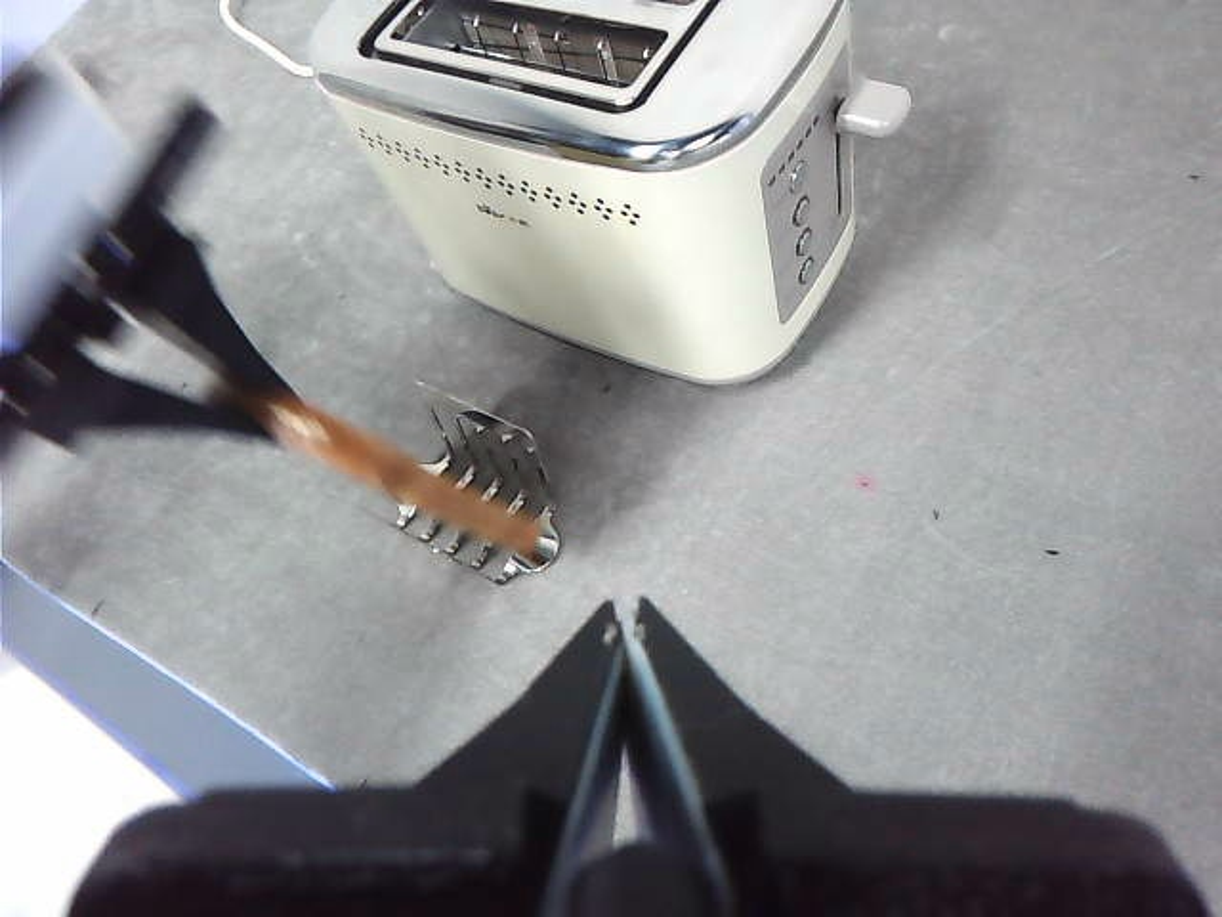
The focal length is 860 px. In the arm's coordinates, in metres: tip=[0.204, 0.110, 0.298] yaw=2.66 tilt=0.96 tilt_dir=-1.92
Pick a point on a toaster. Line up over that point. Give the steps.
Toaster: at (611, 172)
Where the gripper would land: (751, 895)
Error right in the image: about -0.027 m
Error up in the image: about 0.241 m
Image right, in the arm's axes = (cos(yaw), sin(yaw)) = (cos(2.66), sin(2.66)) = (-0.886, 0.463)
Image up, in the arm's axes = (-sin(yaw), cos(yaw)) = (-0.463, -0.886)
Move = error right * image right + error up * image up = -0.027 * (-0.886, 0.463) + 0.241 * (-0.463, -0.886) = (-0.088, -0.226) m
Goal = tip + move = (0.204, 0.110) + (-0.088, -0.226) = (0.116, -0.116) m
Distance to move = sqrt((-0.088)^2 + (-0.226)^2) = 0.243 m
Lined up to begin with (within 0.02 m)? 0.243 >= 0.02, so no
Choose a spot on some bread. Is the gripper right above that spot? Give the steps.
Bread: at (394, 469)
Where the gripper would land: (751, 895)
Error right in the image: about -0.126 m
Error up in the image: about 0.144 m
Image right, in the arm's axes = (cos(yaw), sin(yaw)) = (cos(2.66), sin(2.66)) = (-0.886, 0.463)
Image up, in the arm's axes = (-sin(yaw), cos(yaw)) = (-0.463, -0.886)
Move = error right * image right + error up * image up = -0.126 * (-0.886, 0.463) + 0.144 * (-0.463, -0.886) = (0.045, -0.186) m
Goal = tip + move = (0.204, 0.110) + (0.045, -0.186) = (0.249, -0.076) m
Distance to move = sqrt(0.045^2 + (-0.186)^2) = 0.191 m
Lined up (within 0.02 m)? 0.191 >= 0.02, so no
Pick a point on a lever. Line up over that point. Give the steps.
Lever: at (875, 104)
Where the gripper would land: (751, 895)
Error right in the image: about 0.084 m
Error up in the image: about 0.290 m
Image right, in the arm's axes = (cos(yaw), sin(yaw)) = (cos(2.66), sin(2.66)) = (-0.886, 0.463)
Image up, in the arm's axes = (-sin(yaw), cos(yaw)) = (-0.463, -0.886)
Move = error right * image right + error up * image up = 0.084 * (-0.886, 0.463) + 0.290 * (-0.463, -0.886) = (-0.209, -0.218) m
Goal = tip + move = (0.204, 0.110) + (-0.209, -0.218) = (-0.005, -0.108) m
Distance to move = sqrt((-0.209)^2 + (-0.218)^2) = 0.302 m
Lined up to begin with (within 0.02 m)? 0.302 >= 0.02, so no
